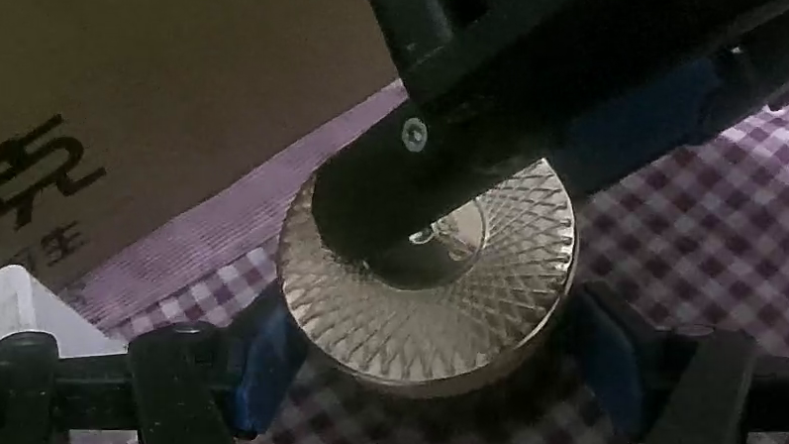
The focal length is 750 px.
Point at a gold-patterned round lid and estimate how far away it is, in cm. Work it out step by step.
Location: (456, 306)
Endpoints: (284, 297), (572, 271)
Size in the image = √((572 - 284)² + (297 - 271)²) = 289 px
Physical size ≈ 5.1 cm
Depth = focal length · physical size / size in the image = 750 · 5.1 / 289 = 13.2 cm
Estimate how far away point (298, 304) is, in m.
0.129
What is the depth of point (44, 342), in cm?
9.2
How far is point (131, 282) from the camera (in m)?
0.179
